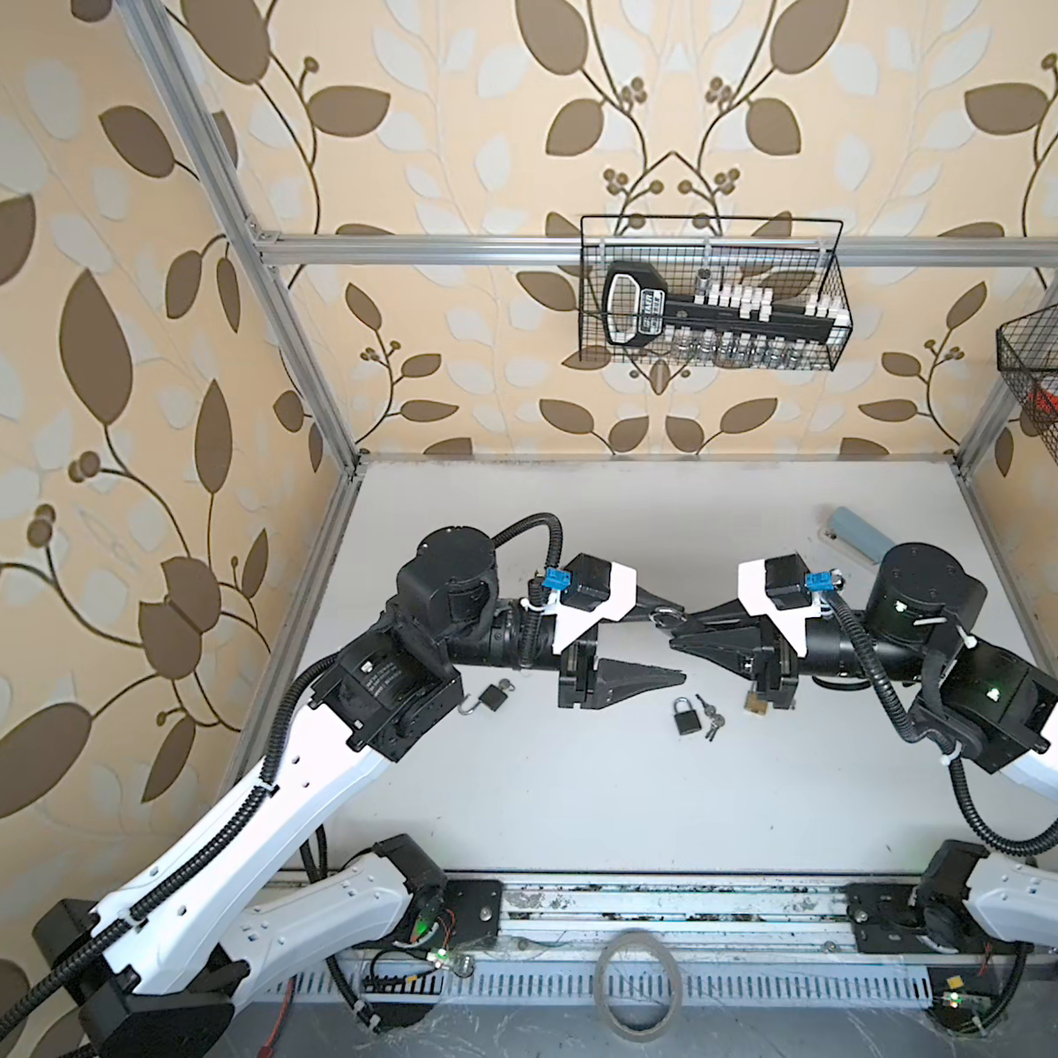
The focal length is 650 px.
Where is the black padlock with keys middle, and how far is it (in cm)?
(687, 722), 89.8 cm
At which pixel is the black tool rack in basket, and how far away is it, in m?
(638, 310), 0.864 m
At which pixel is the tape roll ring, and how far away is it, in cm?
(653, 942), 75.1 cm
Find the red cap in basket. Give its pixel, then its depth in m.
(1054, 394), 0.896 m
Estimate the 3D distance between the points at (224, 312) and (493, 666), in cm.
71.9
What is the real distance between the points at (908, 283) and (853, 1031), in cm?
97.2
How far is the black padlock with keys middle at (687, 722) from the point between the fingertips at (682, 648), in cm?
39.8
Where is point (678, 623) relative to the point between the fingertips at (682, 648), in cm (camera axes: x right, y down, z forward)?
-0.4, -2.2, -0.8
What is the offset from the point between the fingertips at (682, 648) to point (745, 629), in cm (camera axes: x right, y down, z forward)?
4.8, -1.9, -2.0
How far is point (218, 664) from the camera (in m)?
0.888
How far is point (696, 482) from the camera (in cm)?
124.4
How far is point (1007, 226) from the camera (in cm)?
92.4
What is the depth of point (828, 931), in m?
0.745
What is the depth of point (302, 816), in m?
0.427
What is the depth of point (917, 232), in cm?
92.7
